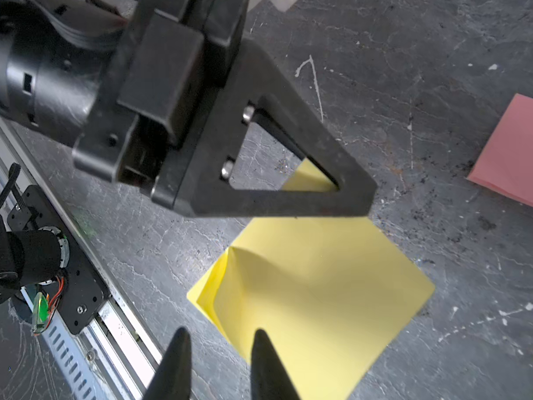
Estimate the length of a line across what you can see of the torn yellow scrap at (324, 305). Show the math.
Actual span ≈ 7.4 cm
Edge pixels: (244, 230), (377, 355)
Span in pixels = sqrt((377 - 244)^2 + (355 - 230)^2) = 183 px
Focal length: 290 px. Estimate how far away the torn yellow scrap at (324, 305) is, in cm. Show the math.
Depth = focal length * actual span / span in pixels = 290 * 7.4 / 183 = 11.7 cm
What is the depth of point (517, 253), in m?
0.24
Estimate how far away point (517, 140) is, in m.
0.24
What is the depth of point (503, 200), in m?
0.24
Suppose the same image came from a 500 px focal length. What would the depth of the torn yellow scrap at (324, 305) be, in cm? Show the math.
Depth = focal length * actual span / span in pixels = 500 * 7.4 / 183 = 20.2 cm
